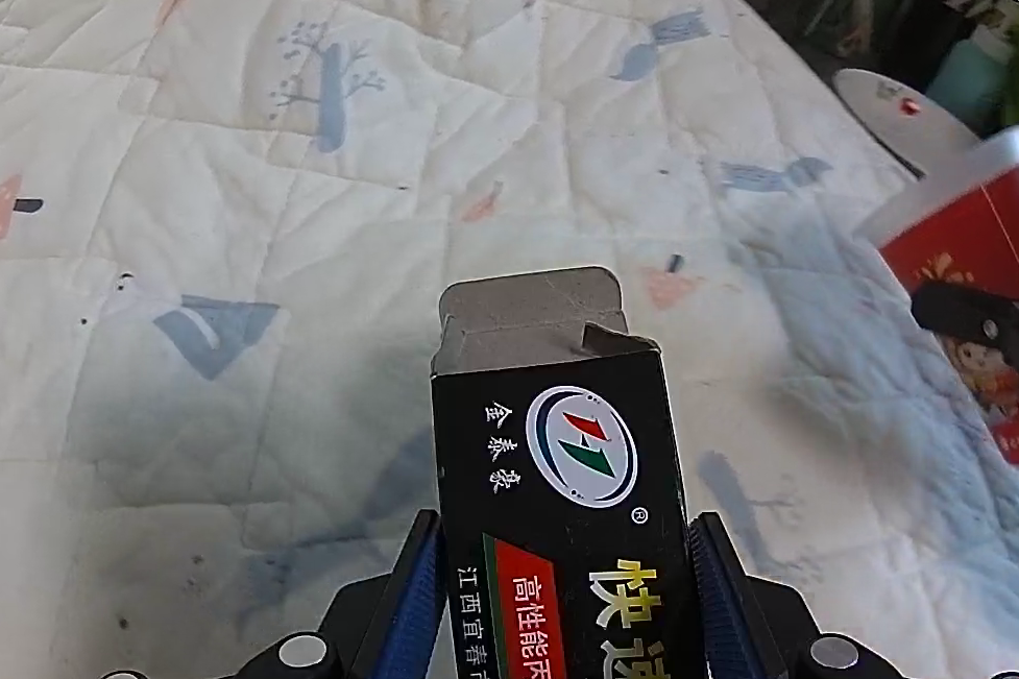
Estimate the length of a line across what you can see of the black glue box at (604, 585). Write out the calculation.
True size: about 4.2 cm
Endpoints: (450, 608), (694, 573)
Size in pixels = sqrt((694 - 450)^2 + (608 - 573)^2) = 246 px
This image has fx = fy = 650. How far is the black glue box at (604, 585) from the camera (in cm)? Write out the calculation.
Distance from the camera = focal length * true size / size in pixels = 650 * 4.2 / 246 = 11.1 cm
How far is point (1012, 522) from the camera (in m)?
0.245
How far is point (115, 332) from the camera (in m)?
0.192
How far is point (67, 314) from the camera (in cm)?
18.4
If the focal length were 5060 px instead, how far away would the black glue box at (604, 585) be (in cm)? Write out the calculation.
Distance from the camera = focal length * true size / size in pixels = 5060 * 4.2 / 246 = 86.4 cm
